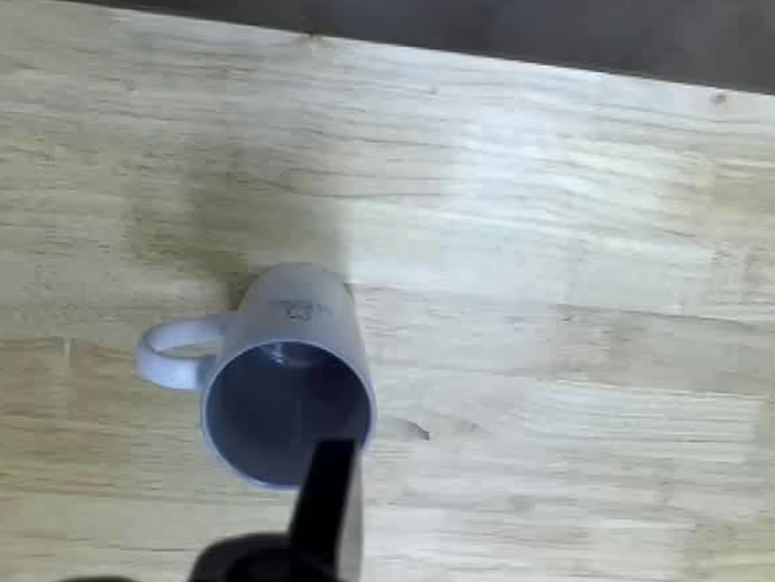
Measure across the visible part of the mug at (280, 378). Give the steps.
True size ≈ 8.8 cm
Endpoints: (202, 420), (362, 335)
Size in pixels = √((362 - 202)² + (420 - 335)²) = 181 px
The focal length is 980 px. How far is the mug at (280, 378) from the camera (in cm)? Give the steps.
Depth = focal length · true size / size in pixels = 980 · 8.8 / 181 = 47.6 cm
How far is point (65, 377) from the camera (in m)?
0.590
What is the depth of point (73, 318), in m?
0.575
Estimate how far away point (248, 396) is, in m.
0.543
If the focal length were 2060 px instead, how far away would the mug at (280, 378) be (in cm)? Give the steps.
Depth = focal length · true size / size in pixels = 2060 · 8.8 / 181 = 100.2 cm
